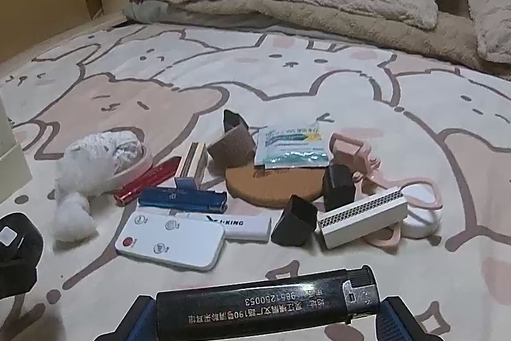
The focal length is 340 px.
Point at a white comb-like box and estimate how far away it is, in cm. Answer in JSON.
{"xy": [344, 224], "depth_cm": 23.0}
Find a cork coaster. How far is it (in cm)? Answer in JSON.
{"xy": [271, 187], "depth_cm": 28.5}
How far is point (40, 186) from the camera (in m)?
0.314
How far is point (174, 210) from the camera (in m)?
0.281
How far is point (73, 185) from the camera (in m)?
0.255
